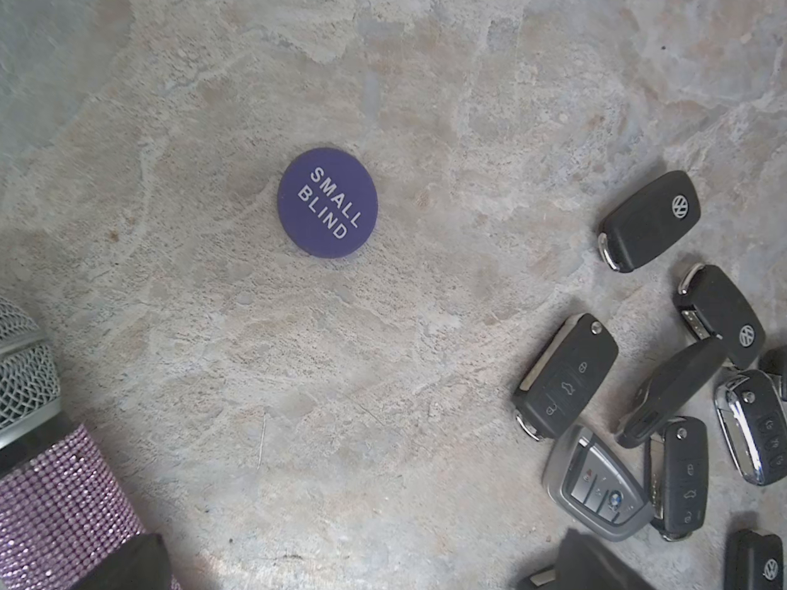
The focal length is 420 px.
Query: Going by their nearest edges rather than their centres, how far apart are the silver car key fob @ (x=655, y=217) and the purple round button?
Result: 0.127 m
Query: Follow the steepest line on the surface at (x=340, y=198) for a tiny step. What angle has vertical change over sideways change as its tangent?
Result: 1 deg
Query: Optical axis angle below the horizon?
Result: 70 deg
